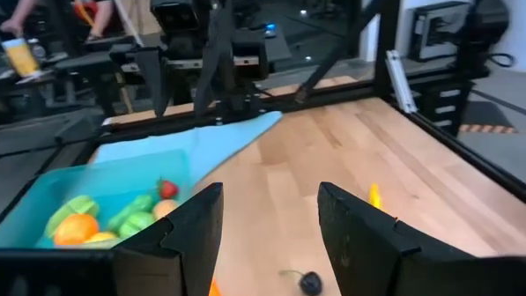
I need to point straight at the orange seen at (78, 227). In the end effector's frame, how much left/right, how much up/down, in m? Left: 0.242 meters, down: 0.184 meters
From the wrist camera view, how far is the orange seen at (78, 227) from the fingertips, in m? Roughly 0.381 meters
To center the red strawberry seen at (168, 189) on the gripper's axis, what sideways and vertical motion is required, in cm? Left: 13.7 centimeters, down: 16.9 centimeters
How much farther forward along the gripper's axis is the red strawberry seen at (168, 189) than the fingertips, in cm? Roughly 31.2 centimeters
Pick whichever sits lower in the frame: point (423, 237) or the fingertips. Point (423, 237)
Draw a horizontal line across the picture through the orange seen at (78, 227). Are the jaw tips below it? No
